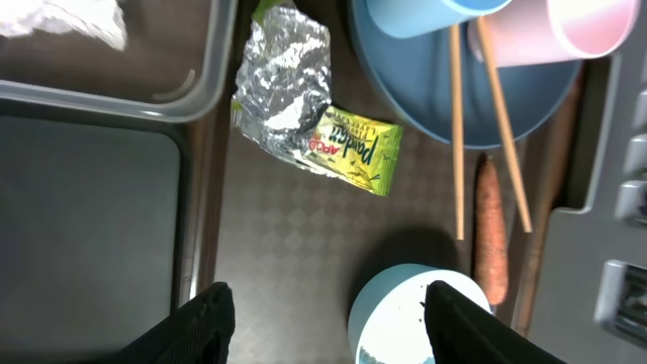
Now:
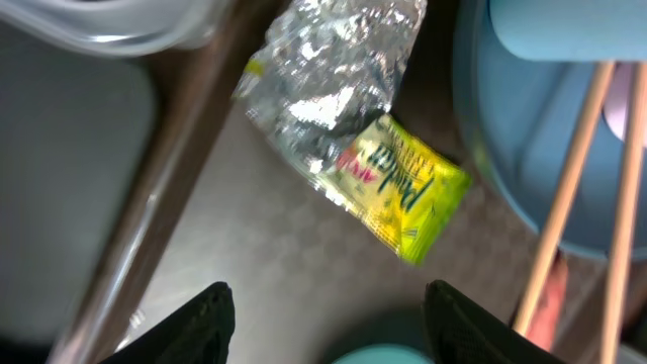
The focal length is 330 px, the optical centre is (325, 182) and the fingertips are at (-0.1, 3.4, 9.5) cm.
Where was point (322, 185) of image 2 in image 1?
[306, 165]
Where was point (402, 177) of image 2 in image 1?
[356, 142]
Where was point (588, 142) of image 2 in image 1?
[460, 76]
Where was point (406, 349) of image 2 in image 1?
[408, 264]
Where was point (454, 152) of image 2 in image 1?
[385, 114]
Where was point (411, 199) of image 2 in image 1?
[368, 155]
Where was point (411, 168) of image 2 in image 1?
[360, 134]
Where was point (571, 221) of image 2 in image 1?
[476, 133]
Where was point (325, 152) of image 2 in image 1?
[299, 143]
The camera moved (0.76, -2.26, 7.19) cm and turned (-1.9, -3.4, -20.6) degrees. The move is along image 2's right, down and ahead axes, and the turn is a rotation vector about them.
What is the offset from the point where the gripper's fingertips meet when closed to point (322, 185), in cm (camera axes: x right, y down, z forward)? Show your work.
Same point in image 1: (306, 165)
Lens distortion: small
With the camera's turn undone = (306, 165) rotated by (1.9, 3.4, 20.6) degrees = (334, 152)
Disparity in y = 152 − 185 = -33 px
Pixels from centre = 152 − 182 = -30 px
Depth = (focal length × move down − pixels from centre × move ahead) ÷ disparity = (330 × (-2.26) − (-30) × 7.19) ÷ (-33) = (-745.8 − (-215.7)) ÷ (-33) = -530.1 ÷ (-33) = 16.1 cm
Right of the camera = (x − centre x) × depth ÷ focal length = (322 − 325) × 16.1 ÷ 330 = -0.1 cm
Down from the camera = (y − centre y) × depth ÷ focal length = (185 − 182) × 16.1 ÷ 330 = 0.1 cm
Offset = (right, down, depth) − fingertips = (-0.1, 0.1, 16.1) − (-0.1, 3.4, 9.5) = (0.0, -3.3, 6.6) cm
Between the fingers? no
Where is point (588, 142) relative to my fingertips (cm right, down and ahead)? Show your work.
Same point in image 1: (460, 76)
Lens distortion: small
With the camera's turn undone = (460, 76) rotated by (1.9, 3.4, 20.6) degrees = (517, 121)
Disparity in x = 517 − 588 = -71 px
Pixels from centre = 517 − 325 = 192 px
Depth = (focal length × move right − pixels from centre × move ahead) ÷ disparity = (330 × 0.76 − 192 × 7.19) ÷ (-71) = (250.8 − 1380.48) ÷ (-71) = -1129.68 ÷ (-71) = 15.9 cm
Right of the camera ≈ 12.9 cm
Down from the camera ≈ -2.0 cm
Offset = (right, down, depth) − fingertips = (12.9, -2.0, 15.9) − (-0.1, 3.4, 9.5) = (13.0, -5.4, 6.4) cm
Between the fingers? no
